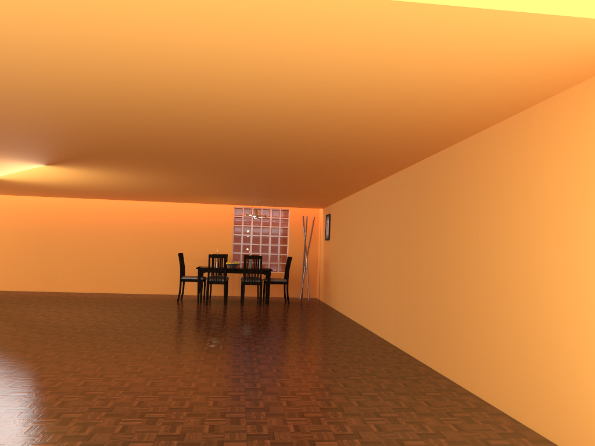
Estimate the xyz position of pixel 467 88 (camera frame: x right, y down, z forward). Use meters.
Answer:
(0.84, -0.66, 2.54)

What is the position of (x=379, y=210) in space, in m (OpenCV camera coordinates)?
(0.92, -0.14, 5.77)

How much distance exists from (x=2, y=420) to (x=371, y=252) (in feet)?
13.9

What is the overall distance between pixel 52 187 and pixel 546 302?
7.09 meters

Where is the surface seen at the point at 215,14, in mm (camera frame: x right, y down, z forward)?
(-291, -740, 1826)

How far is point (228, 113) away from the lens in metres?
3.15

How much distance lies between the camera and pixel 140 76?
2.52m

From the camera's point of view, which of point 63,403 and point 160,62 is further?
point 63,403

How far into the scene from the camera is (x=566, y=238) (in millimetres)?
2463

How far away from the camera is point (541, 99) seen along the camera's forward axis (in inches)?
105

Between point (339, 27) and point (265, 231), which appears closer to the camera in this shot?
point (339, 27)

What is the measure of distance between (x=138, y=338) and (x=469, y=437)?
3.39 metres

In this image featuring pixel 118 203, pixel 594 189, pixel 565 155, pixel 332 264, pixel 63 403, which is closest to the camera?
pixel 594 189

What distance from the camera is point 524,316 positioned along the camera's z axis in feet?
9.15

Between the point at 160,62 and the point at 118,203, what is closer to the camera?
the point at 160,62

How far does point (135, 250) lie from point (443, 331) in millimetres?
7160

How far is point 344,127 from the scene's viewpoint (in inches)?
134

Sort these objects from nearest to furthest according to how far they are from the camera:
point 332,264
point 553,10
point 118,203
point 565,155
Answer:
point 553,10 → point 565,155 → point 332,264 → point 118,203

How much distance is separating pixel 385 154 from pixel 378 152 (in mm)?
92

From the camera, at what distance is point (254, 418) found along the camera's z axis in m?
2.71

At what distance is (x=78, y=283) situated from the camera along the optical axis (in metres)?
9.55

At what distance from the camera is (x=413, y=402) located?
3102 mm

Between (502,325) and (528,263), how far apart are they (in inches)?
18.0
